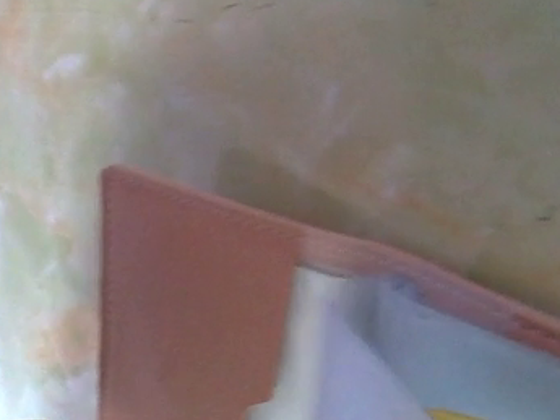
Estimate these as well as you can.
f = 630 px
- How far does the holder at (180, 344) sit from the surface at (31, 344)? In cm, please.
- 13.7 cm
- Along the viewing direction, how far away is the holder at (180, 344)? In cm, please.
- 15.3 cm
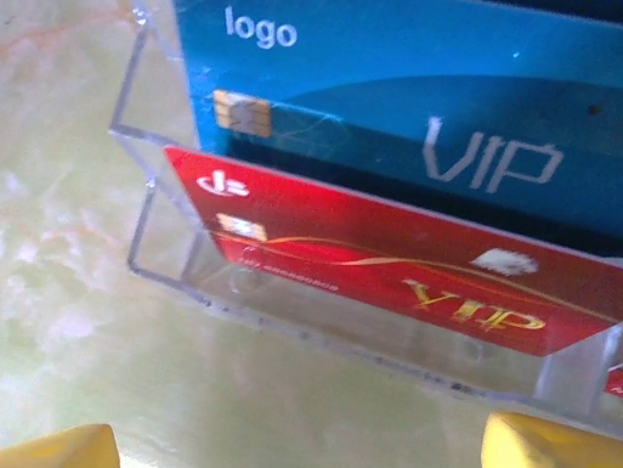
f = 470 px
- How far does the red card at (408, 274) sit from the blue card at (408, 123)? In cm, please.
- 3.5 cm
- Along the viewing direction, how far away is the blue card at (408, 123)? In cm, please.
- 7.2 cm
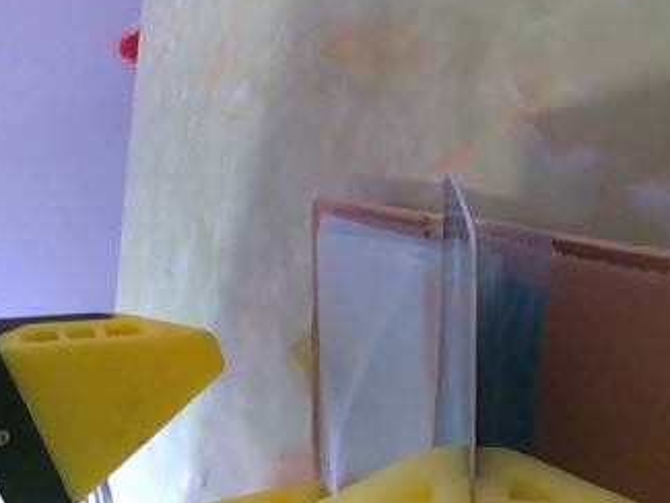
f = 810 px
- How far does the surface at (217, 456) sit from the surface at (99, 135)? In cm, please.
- 40.6 cm
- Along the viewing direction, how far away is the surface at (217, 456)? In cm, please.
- 32.2 cm
